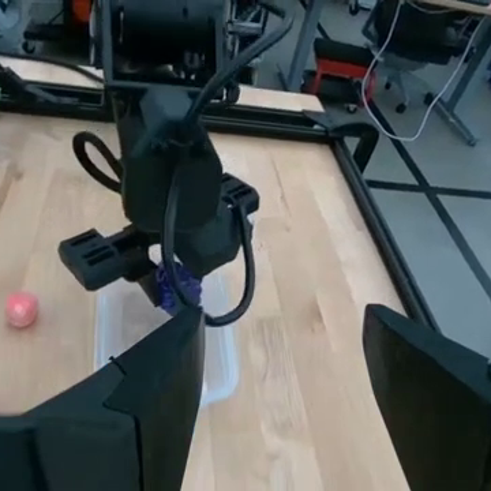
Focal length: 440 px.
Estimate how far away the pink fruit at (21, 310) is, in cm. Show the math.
Actual size ≈ 3.4 cm
Opposite edges: (21, 292), (21, 328)
Size in the image = 328 - 292 = 36 px
Distance = focal length * actual size / size in the image = 440 * 3.4 / 36 = 41.6 cm
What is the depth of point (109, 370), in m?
0.071
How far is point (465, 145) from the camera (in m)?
2.842
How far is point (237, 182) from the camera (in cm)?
42.3
